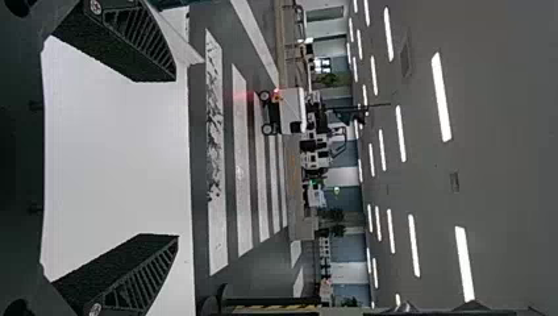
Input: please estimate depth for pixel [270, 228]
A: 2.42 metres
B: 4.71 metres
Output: B
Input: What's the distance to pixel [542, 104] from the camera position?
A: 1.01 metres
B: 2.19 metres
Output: B
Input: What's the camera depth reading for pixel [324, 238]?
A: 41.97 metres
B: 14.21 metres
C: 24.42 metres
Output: B
